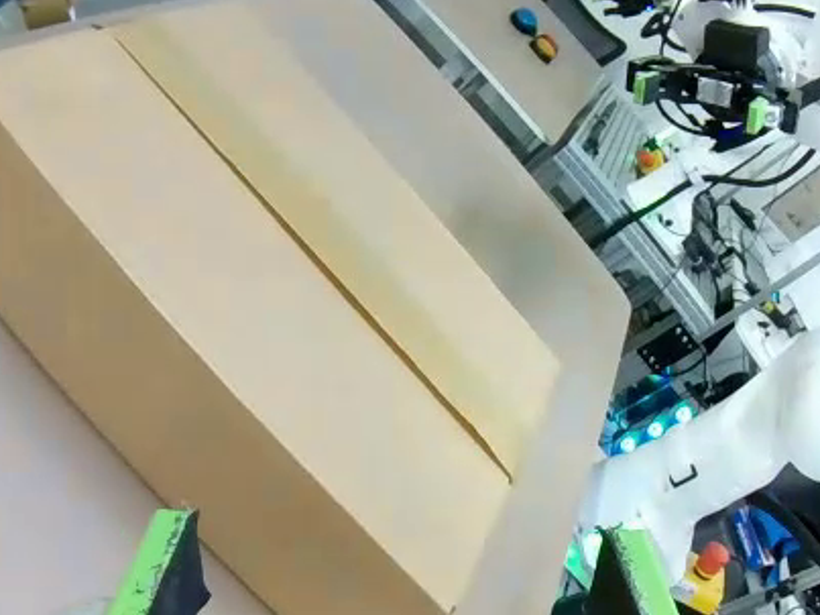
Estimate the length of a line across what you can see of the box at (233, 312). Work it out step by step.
Real size ≈ 15.6 cm
Opposite edges: (106, 437), (316, 233)
Apparent size = sqrt((316 - 106)^2 + (437 - 233)^2) = 293 px
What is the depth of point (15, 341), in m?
0.352
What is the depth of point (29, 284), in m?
0.332
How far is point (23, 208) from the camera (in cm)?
31.3
